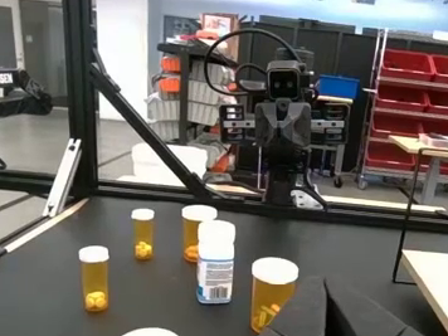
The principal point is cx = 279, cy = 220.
What are the coordinates, in millimeters, of the white bottle in a camera-centered frame with axes x right, y up, z backward?
(-68, -11, -435)
